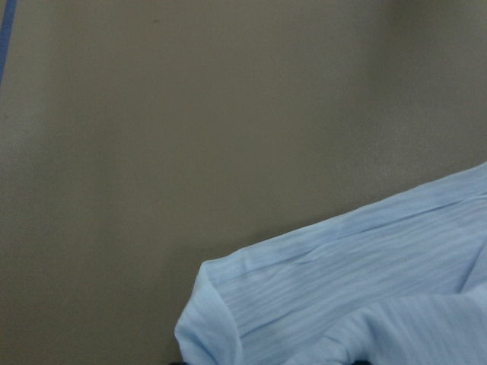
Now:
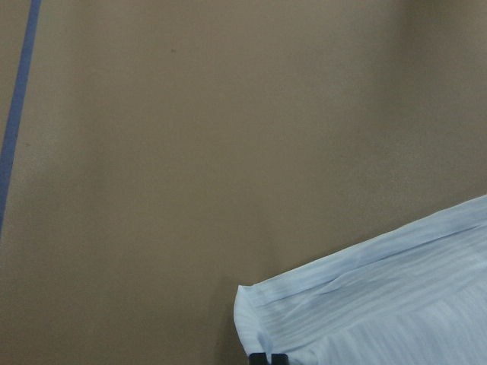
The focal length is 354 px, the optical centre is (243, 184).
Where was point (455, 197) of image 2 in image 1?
[441, 170]
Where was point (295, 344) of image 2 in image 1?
[271, 315]
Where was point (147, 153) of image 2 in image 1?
[126, 125]
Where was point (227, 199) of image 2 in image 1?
[206, 172]
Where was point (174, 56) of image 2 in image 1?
[157, 27]
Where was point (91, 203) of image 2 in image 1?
[69, 175]
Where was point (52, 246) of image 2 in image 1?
[29, 218]
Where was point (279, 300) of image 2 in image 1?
[255, 272]
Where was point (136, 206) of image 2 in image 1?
[114, 178]
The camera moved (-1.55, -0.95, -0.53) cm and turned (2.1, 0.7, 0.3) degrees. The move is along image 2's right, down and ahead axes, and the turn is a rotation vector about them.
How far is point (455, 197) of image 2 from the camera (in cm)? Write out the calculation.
Match in image 1: (441, 170)
Lens distortion: small
Without the rotation = (441, 170) rotated by (-2.1, -0.7, -0.3) degrees = (435, 182)
Disparity in x = 435 - 455 = -20 px
Pixels from centre = 435 - 243 = 192 px
Depth = (focal length * move right - pixels from centre * move ahead) / disparity = (354 * (-1.55) - 192 * (-0.53)) / (-20) = (-548.7 - (-101.76)) / (-20) = -446.94 / (-20) = 22.3 cm
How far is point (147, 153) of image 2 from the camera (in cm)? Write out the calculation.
Match in image 1: (126, 125)
Lens distortion: small
Without the rotation = (126, 125) rotated by (-2.1, -0.7, -0.3) degrees = (122, 139)
Disparity in x = 122 - 147 = -25 px
Pixels from centre = 122 - 243 = -121 px
Depth = (focal length * move right - pixels from centre * move ahead) / disparity = (354 * (-1.55) - (-121) * (-0.53)) / (-25) = (-548.7 - 64.13) / (-25) = -612.83 / (-25) = 24.5 cm
